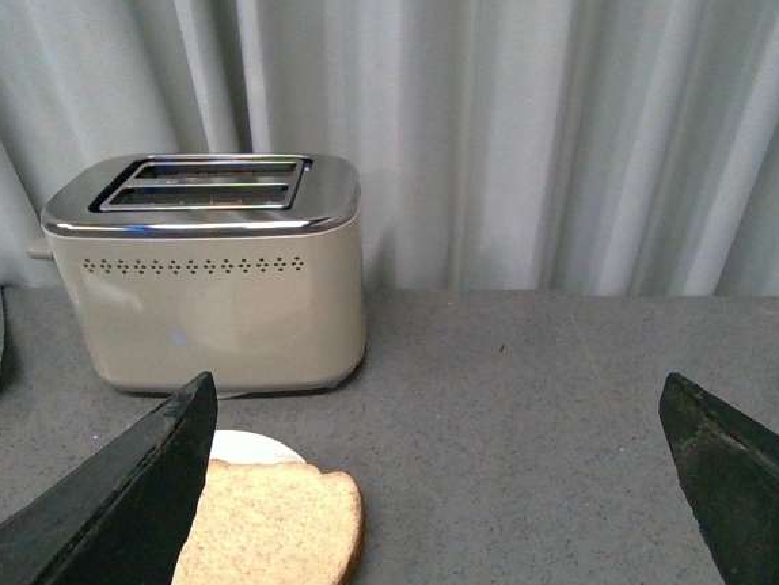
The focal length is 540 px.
Prompt: Using screen coordinates where y increases downward, is the dy needed to move a cursor from the toaster at (202, 262) to the bread at (284, 523) positive or negative?
1. negative
2. positive
Response: 2

Prompt: If the gripper is at the image centre, which way, right or left, must it move in the image to reach the toaster at (202, 262)?
1. left
2. right
Response: 1

